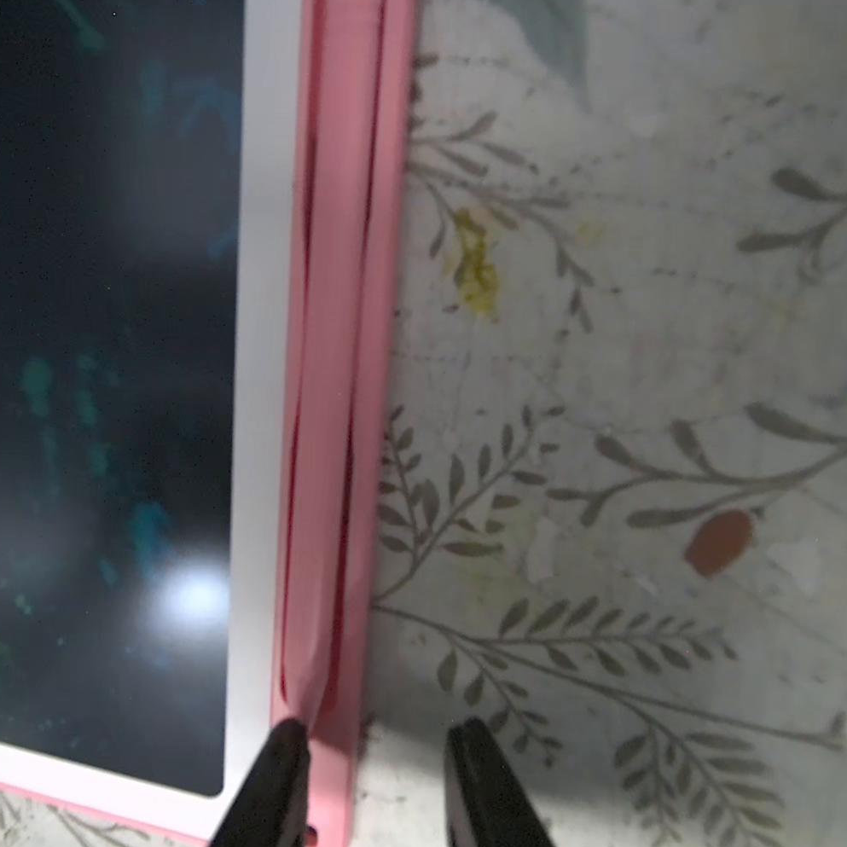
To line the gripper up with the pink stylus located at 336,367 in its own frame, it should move 9 millimetres to the left and 55 millimetres up.
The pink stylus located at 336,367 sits 60 millimetres from the gripper's fingertips.
